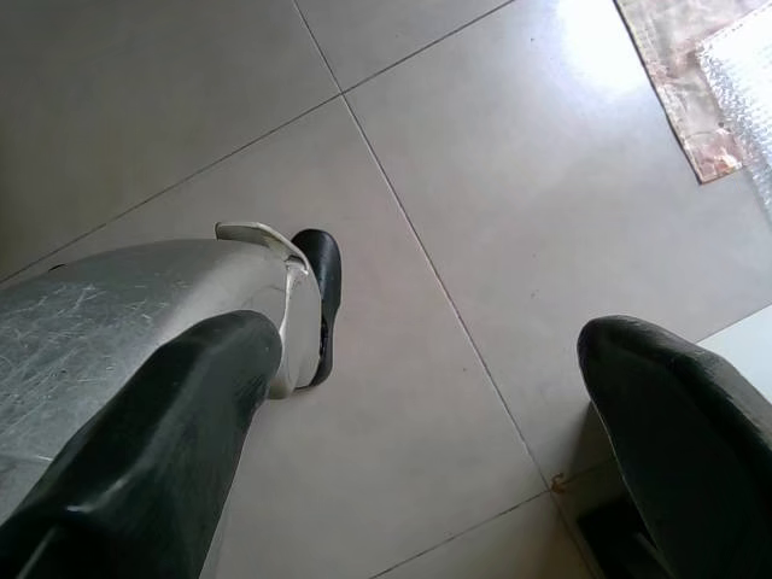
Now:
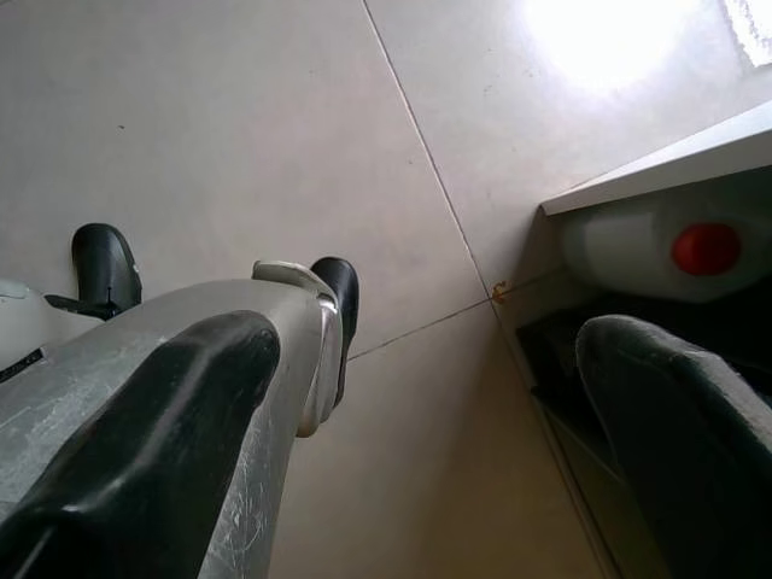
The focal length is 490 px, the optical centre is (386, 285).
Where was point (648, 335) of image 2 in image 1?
on the gripper
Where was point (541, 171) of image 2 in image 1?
hidden
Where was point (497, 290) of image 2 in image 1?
[556, 481]
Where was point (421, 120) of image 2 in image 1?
[472, 329]
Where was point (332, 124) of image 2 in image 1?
[387, 341]
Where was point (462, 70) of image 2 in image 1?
[509, 278]
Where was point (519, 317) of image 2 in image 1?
[578, 505]
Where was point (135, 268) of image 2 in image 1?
hidden
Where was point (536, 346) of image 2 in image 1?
[599, 543]
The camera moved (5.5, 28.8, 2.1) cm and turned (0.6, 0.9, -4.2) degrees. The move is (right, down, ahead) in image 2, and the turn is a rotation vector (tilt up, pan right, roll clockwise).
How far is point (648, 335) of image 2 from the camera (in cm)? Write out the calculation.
Same point in image 1: it moves with the camera, so can't triangulate
Estimated depth ≈ 8.5 cm
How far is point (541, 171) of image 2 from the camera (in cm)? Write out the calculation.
Same point in image 1: hidden, so can't triangulate
Estimated depth ≈ 64.3 cm
